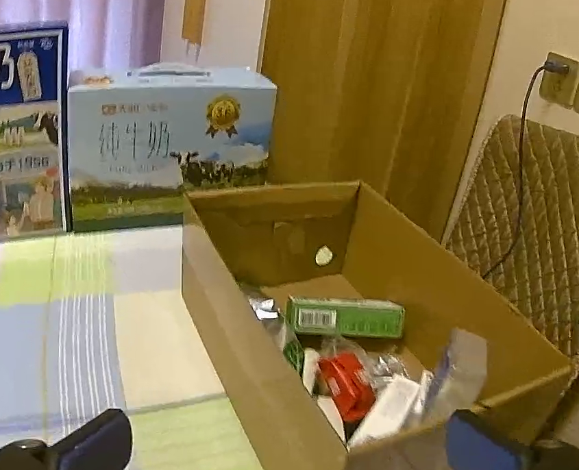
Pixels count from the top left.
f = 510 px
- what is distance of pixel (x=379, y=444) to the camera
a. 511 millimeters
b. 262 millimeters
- b.
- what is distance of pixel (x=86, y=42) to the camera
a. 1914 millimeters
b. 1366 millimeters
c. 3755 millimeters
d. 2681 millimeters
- b.
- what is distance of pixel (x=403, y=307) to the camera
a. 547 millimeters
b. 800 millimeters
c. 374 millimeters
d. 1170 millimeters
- a.
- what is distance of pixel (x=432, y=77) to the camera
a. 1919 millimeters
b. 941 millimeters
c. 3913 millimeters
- b.
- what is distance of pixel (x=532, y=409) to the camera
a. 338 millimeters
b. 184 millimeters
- a.
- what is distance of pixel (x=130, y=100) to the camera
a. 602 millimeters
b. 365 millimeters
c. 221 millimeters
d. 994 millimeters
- a.
